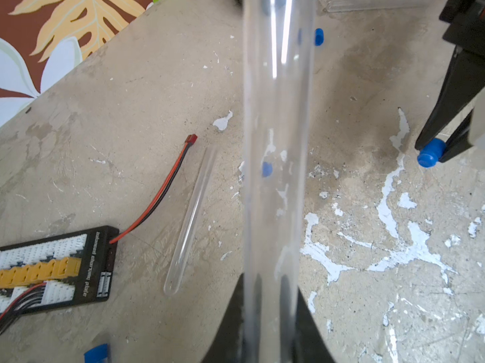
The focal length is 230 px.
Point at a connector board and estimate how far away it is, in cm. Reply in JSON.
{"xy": [70, 260], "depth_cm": 22.0}
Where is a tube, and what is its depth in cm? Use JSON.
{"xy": [181, 253], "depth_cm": 23.0}
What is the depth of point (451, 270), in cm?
19.0
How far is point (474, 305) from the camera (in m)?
0.18
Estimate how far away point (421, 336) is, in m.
0.17
